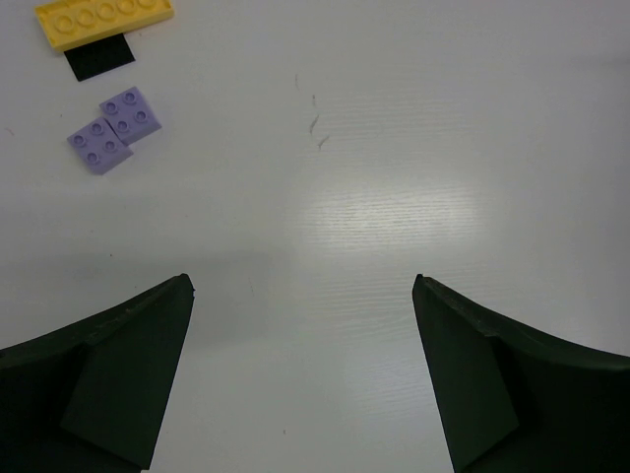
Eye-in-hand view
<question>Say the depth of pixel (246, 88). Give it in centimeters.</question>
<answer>Approximately 32.8 centimeters</answer>
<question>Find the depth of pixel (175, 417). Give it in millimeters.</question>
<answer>Approximately 327 millimeters</answer>
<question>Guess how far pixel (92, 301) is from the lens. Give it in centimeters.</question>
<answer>Approximately 31.4 centimeters</answer>
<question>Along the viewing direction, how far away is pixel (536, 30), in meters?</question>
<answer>Approximately 0.367 meters</answer>
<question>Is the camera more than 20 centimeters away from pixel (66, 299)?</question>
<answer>Yes</answer>
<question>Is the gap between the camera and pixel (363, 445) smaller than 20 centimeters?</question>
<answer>No</answer>
